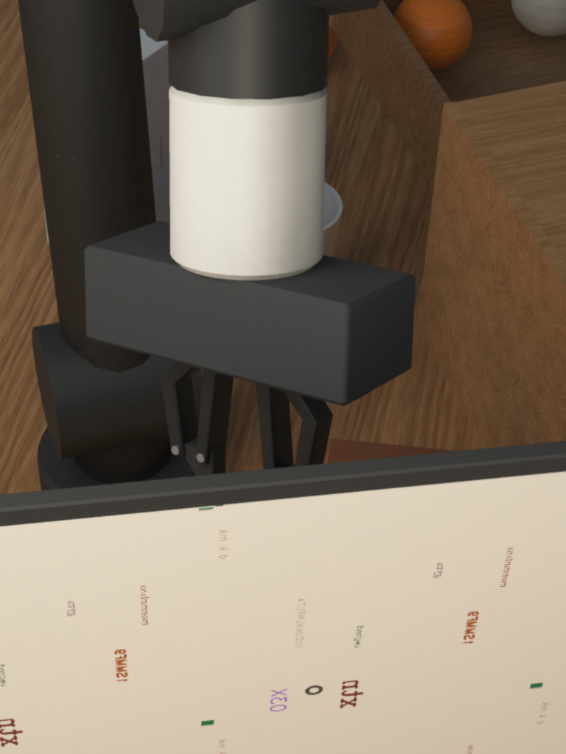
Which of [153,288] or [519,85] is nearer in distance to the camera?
[153,288]

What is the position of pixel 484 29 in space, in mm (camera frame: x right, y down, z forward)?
(166, -286, 1401)

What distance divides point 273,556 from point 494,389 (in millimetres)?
579

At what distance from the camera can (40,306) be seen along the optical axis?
4.340ft

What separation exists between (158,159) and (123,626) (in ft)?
2.37

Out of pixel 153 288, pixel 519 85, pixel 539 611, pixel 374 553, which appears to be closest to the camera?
pixel 374 553

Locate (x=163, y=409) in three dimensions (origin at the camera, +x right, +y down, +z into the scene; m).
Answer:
(-0.077, 0.021, 1.098)

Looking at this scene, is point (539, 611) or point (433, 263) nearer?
point (539, 611)

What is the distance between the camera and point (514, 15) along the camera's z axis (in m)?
1.42

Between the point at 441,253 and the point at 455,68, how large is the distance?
0.20m

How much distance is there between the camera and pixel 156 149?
4.316ft

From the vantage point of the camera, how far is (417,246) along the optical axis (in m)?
1.39

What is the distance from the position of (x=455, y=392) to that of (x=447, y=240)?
0.404 feet

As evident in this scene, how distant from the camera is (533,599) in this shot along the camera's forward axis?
0.68 metres

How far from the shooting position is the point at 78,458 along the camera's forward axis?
1.16m

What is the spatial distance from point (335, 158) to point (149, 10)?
0.76m

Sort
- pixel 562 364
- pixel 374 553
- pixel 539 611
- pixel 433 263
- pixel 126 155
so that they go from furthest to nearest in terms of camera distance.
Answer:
pixel 433 263
pixel 562 364
pixel 126 155
pixel 539 611
pixel 374 553

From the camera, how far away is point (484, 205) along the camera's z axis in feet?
3.73

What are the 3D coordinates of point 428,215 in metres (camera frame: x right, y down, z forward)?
(0.121, -0.134, 1.412)

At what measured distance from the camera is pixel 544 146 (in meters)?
1.14

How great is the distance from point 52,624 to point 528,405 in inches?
22.04

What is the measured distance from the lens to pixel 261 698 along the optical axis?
70.4 cm
